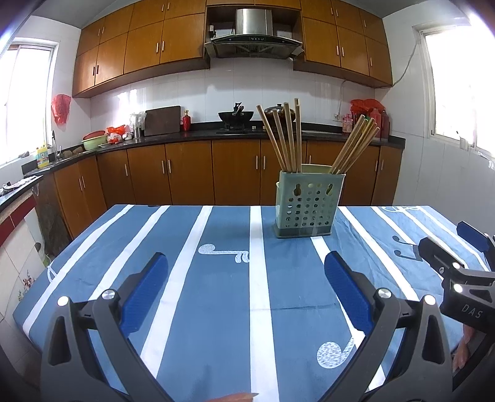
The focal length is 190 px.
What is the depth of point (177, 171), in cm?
147.7
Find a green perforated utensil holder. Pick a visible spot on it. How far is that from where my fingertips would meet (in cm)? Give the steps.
Where the fingertips would meet: pixel (246, 251), depth ≈ 13.1 cm
Green perforated utensil holder: pixel (308, 197), depth ≈ 35.9 cm
Ahead = object depth - fingertip depth = 35.9 - 13.1 = 22.8 cm
Right of the fingertips ≈ 12.1 cm
Down from the fingertips ≈ -4.3 cm
Total distance = √(ahead² + right² + down²) = √(22.8² + 12.1² + (-4.3)²) = 26.2 cm
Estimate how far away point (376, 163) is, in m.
1.520
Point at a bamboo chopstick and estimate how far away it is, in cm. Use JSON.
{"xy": [293, 164], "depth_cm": 31.9}
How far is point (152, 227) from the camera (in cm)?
42.5
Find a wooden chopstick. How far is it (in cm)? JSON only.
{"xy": [279, 156], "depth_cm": 31.9}
